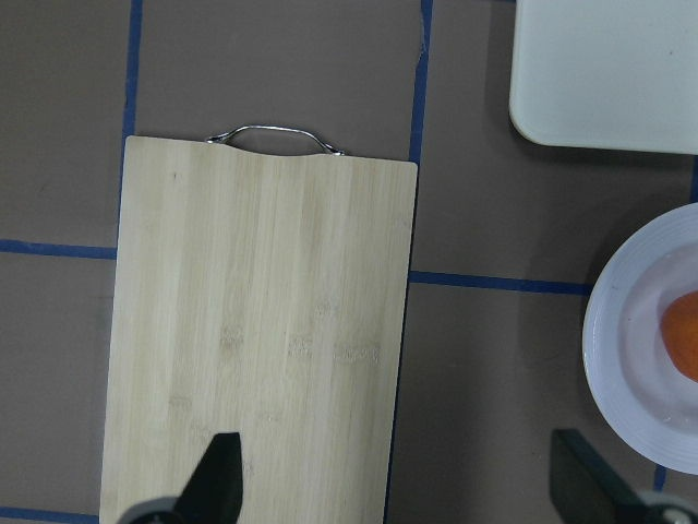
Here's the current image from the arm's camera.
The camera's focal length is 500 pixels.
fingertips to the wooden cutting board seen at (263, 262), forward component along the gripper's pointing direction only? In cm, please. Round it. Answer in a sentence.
The forward distance from the fingertips along the tool axis to the wooden cutting board seen at (263, 262) is 26 centimetres.

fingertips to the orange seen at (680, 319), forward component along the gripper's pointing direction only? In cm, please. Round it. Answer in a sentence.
The forward distance from the fingertips along the tool axis to the orange seen at (680, 319) is 24 centimetres.

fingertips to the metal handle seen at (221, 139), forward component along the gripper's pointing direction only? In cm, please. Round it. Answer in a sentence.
The forward distance from the fingertips along the tool axis to the metal handle seen at (221, 139) is 27 centimetres.

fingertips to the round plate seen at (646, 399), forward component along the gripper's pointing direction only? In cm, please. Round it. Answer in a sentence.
The forward distance from the fingertips along the tool axis to the round plate seen at (646, 399) is 25 centimetres.

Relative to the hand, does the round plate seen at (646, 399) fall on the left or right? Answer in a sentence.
To line up with the round plate seen at (646, 399), the gripper must shift right.

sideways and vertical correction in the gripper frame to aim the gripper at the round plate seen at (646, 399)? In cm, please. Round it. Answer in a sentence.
In gripper coordinates, pointing the fingers straight at the round plate seen at (646, 399) calls for a shift of 23 centimetres right and 8 centimetres down.

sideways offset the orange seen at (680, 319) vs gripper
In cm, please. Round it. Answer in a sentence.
Lining my fingers up with the orange seen at (680, 319) takes a sideways move of 25 centimetres right.

